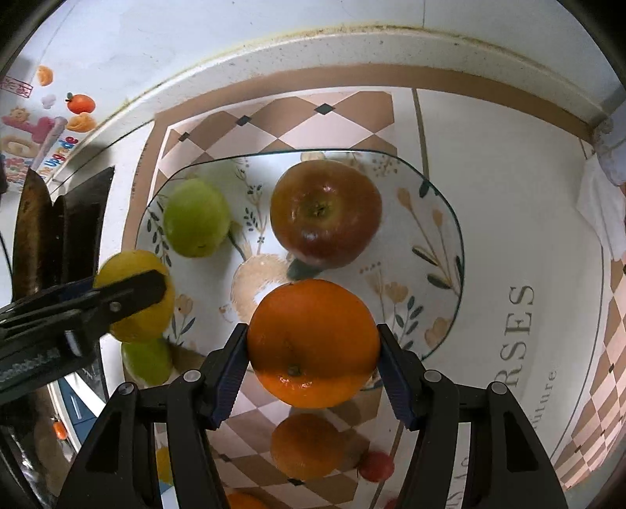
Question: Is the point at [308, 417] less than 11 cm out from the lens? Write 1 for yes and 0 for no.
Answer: 0

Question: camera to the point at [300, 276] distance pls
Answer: 17.4 cm.

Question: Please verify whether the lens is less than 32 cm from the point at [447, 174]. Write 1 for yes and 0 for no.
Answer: 1

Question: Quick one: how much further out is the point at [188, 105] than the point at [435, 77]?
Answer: 7.1 cm.

